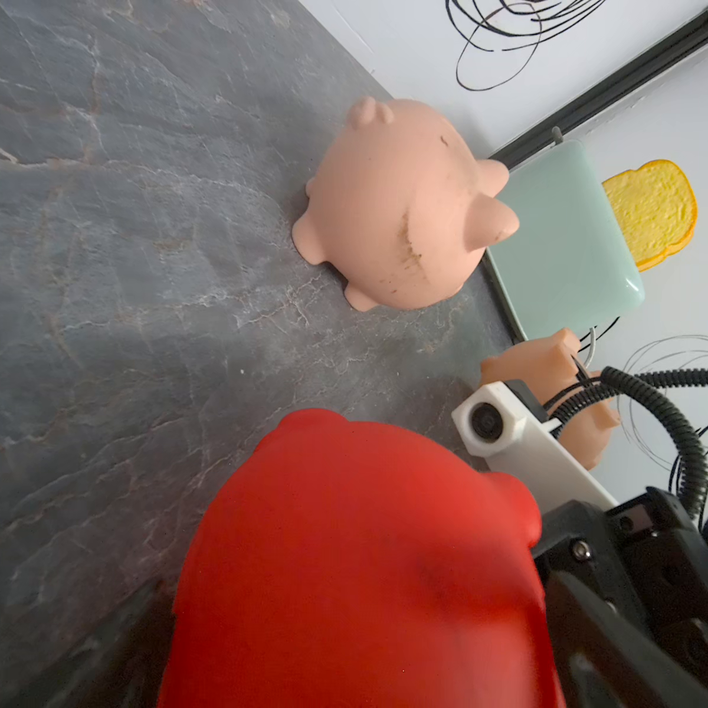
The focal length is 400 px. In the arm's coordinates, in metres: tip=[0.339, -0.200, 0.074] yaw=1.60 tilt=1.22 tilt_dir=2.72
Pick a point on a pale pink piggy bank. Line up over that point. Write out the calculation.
Pale pink piggy bank: at (404, 217)
Spot straight below the gripper: (356, 582)
Offset right in the image ≈ 0.044 m
Offset up in the image ≈ 0.159 m
Image right, in the arm's axes = (cos(yaw), sin(yaw)) = (cos(1.60), sin(1.60)) = (-0.029, 1.000)
Image up, in the arm's axes = (-sin(yaw), cos(yaw)) = (-1.000, -0.029)
Move = offset right × image right + offset up × image up = 0.044 × (-0.029, 1.000) + 0.159 × (-1.000, -0.029) = (-0.160, 0.039) m
Goal = tip + move = (0.339, -0.200) + (-0.160, 0.039) = (0.179, -0.161) m
Length of the move = √((-0.160)² + 0.039²) = 0.165 m
Lined up to begin with (within 0.02 m)? 0.165 ≥ 0.02, so no
